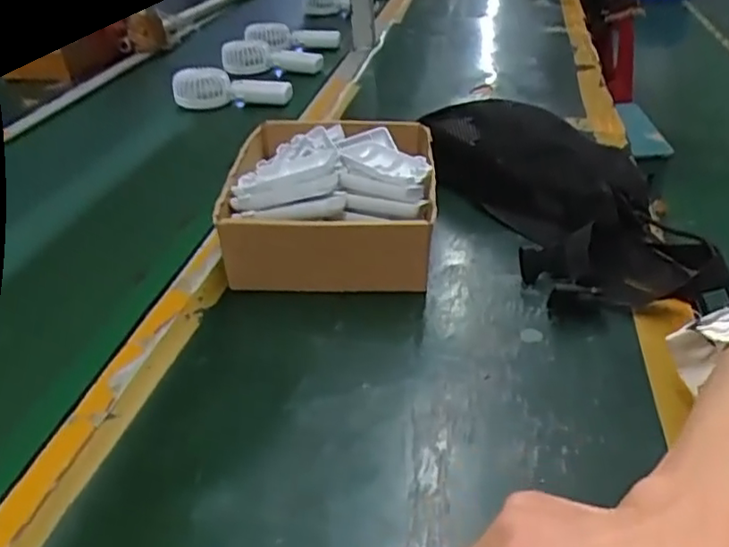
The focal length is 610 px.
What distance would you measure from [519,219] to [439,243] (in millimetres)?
94

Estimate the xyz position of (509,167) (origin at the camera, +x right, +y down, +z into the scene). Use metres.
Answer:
(0.150, -0.110, 0.633)

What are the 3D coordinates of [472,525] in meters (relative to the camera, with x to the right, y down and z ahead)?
(0.060, 0.140, 0.340)

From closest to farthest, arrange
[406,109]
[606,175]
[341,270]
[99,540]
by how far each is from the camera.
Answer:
[99,540], [341,270], [606,175], [406,109]

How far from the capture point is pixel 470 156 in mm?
657

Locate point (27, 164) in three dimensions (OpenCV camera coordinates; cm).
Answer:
(-60.1, -19.5, 109.0)

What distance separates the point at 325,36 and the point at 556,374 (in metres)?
1.10

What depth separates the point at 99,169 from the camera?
1.10 m

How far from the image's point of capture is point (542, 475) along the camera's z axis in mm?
367

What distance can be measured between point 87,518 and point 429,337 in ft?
0.86

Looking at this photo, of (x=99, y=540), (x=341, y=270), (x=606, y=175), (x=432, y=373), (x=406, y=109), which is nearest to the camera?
(x=99, y=540)

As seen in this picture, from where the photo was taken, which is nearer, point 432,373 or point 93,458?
point 93,458

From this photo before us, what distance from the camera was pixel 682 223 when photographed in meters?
2.45

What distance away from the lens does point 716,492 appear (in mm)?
220

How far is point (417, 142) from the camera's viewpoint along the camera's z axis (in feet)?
2.27

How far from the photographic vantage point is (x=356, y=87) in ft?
3.42

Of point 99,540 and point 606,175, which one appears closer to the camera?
point 99,540

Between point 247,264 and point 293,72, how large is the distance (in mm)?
742

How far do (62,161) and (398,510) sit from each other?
0.98 meters

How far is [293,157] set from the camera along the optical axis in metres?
0.60

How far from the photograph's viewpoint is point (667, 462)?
0.25 meters

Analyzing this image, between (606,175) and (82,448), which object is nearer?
(82,448)

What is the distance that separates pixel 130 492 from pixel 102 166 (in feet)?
2.83
